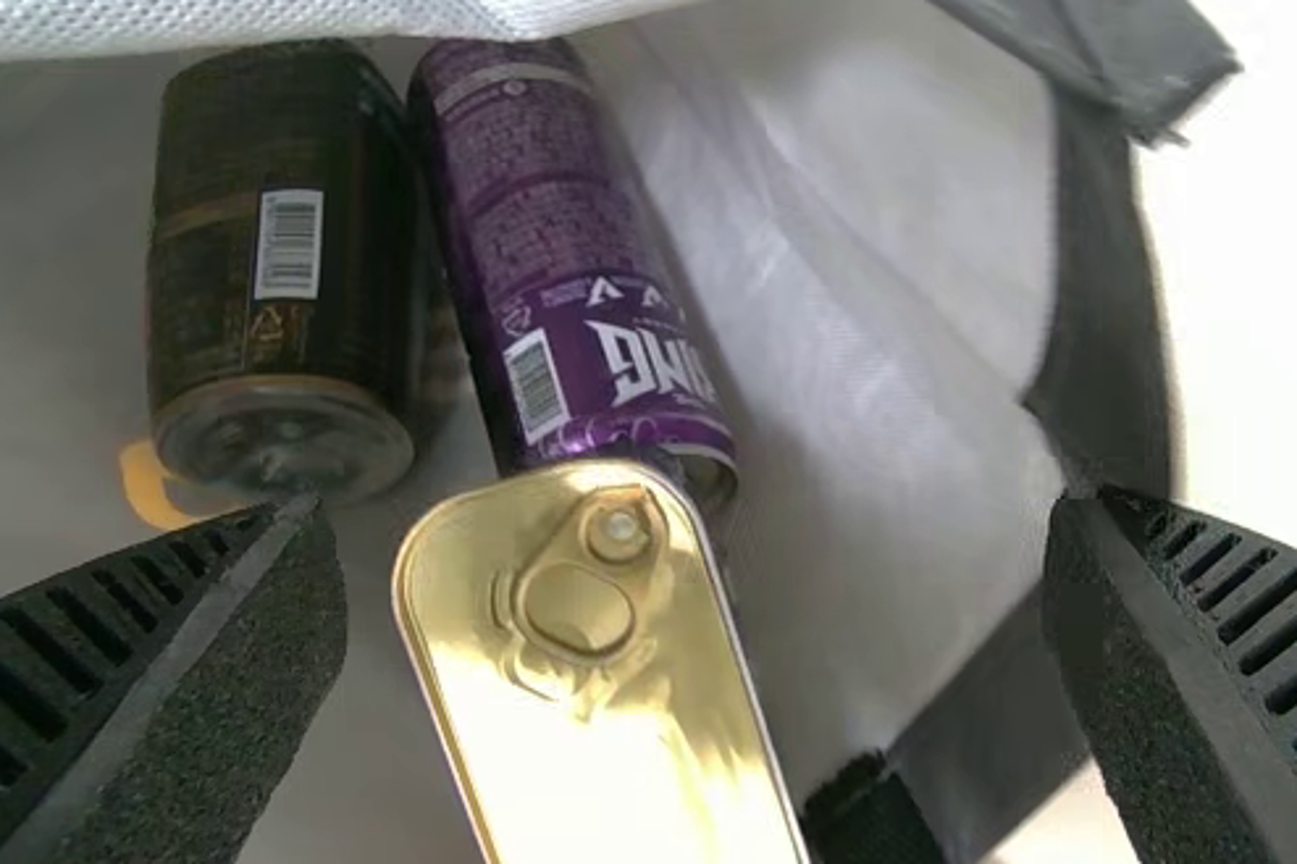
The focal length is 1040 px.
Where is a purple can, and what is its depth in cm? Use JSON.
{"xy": [544, 250], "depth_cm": 25.4}
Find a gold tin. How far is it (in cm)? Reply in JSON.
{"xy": [623, 776], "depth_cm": 18.6}
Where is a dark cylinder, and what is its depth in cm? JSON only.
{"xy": [282, 261], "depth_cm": 25.9}
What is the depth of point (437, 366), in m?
0.300
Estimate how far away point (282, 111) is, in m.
0.279
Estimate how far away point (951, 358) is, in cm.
28.5
